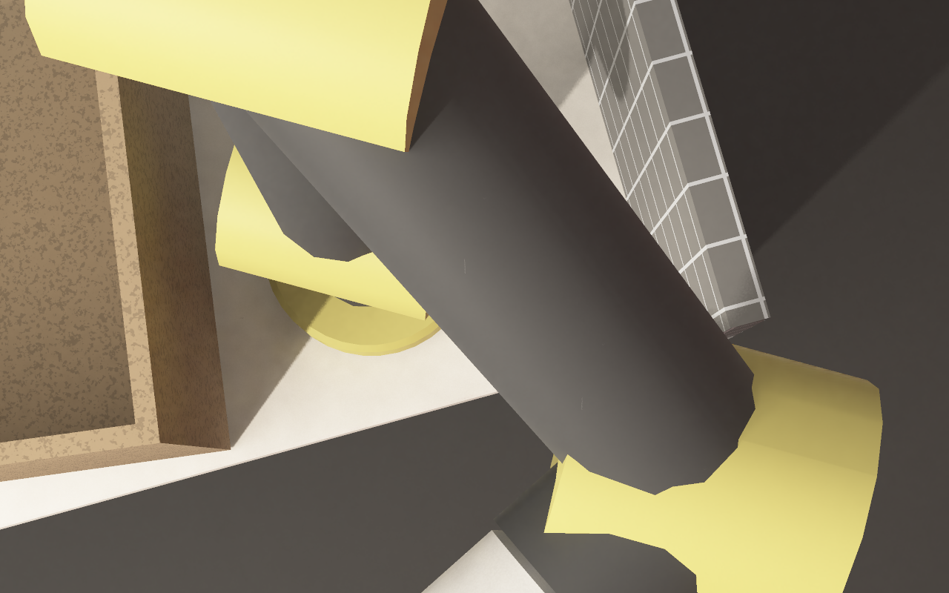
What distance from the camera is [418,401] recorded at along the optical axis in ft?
3.134

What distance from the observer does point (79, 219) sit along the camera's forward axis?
96.2 centimetres

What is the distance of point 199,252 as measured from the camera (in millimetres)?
934

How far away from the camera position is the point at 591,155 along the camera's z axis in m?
0.492

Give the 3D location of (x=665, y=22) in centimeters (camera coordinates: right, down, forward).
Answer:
(9.3, -13.3, 76.4)

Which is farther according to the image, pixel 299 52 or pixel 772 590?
pixel 772 590

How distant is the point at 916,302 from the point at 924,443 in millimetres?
162

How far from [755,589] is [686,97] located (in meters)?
0.289

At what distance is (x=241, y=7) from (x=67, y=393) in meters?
0.598

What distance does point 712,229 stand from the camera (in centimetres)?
75.3

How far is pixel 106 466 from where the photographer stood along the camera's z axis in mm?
939

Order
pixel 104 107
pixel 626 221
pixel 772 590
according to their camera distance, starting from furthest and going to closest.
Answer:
pixel 104 107, pixel 772 590, pixel 626 221

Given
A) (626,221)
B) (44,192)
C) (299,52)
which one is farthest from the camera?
(44,192)

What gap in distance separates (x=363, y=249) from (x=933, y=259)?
1.236m

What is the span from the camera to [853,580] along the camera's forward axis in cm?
176.7

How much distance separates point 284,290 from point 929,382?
1.075 metres

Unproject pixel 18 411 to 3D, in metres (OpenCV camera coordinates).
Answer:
(-0.275, 0.070, 0.949)

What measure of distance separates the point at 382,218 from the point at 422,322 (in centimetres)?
46.6

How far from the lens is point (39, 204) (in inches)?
37.91

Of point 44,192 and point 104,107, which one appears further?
point 44,192

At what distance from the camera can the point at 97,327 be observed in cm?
95.5

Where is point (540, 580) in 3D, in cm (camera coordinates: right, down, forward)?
(2.3, 9.9, 54.9)

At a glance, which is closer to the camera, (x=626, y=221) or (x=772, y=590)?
(x=626, y=221)
